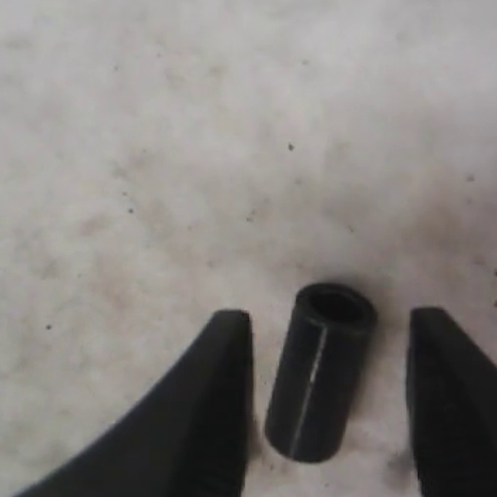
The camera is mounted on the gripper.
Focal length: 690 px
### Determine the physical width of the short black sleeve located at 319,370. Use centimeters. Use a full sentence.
The short black sleeve located at 319,370 has a width of 2 cm.

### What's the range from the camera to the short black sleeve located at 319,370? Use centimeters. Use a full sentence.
The distance between the lens and the short black sleeve located at 319,370 is 15 cm.

